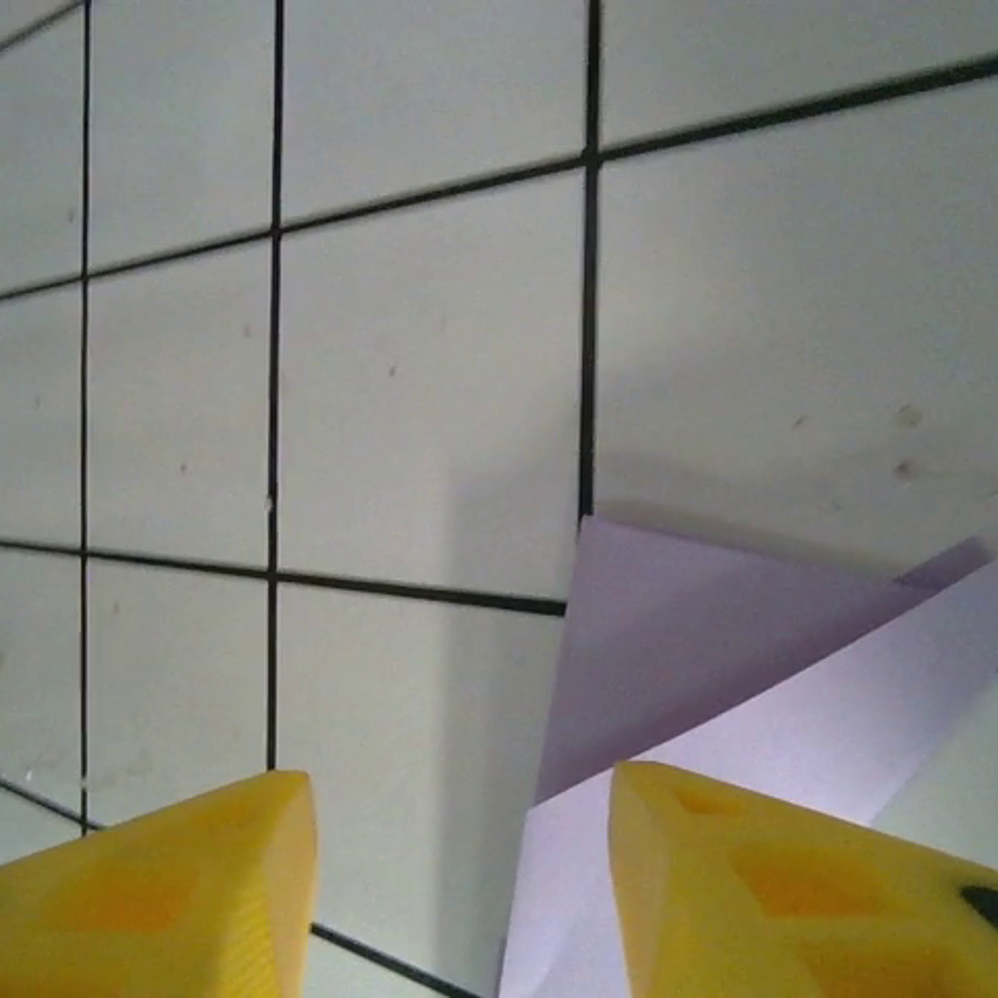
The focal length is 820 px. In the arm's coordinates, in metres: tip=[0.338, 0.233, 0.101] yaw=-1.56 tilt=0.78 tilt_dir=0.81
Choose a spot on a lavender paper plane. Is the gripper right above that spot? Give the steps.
Lavender paper plane: pixel (803, 685)
Where the gripper would land: (716, 691)
Gap right in the picture ≈ 0.017 m
Gap up in the picture ≈ 0.003 m
Picture right, in the arm's axes = (cos(yaw), sin(yaw)) = (cos(-1.56), sin(-1.56)) = (0.011, -1.000)
Picture up, in the arm's axes = (-sin(yaw), cos(yaw)) = (1.000, 0.011)
Move = gap right · picture right + gap up · picture up = 0.017 · (0.011, -1.000) + 0.003 · (1.000, 0.011) = (0.003, -0.017) m
Target = tip + move = (0.338, 0.233) + (0.003, -0.017) = (0.341, 0.216) m
Distance to move = √(0.003² + (-0.017)²) = 0.017 m
Lined up (within 0.02 m)? 0.017 < 0.02, so yes
